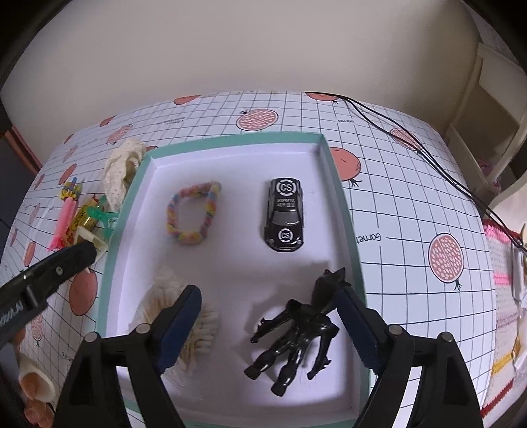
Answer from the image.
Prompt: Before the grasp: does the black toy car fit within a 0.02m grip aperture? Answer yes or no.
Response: No.

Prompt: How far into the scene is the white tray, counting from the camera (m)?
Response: ~0.18m.

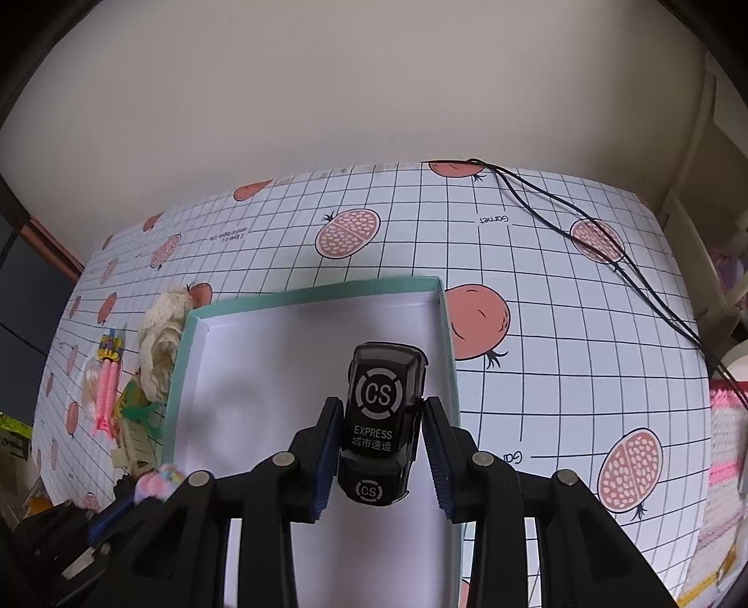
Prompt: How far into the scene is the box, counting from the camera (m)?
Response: ~0.22m.

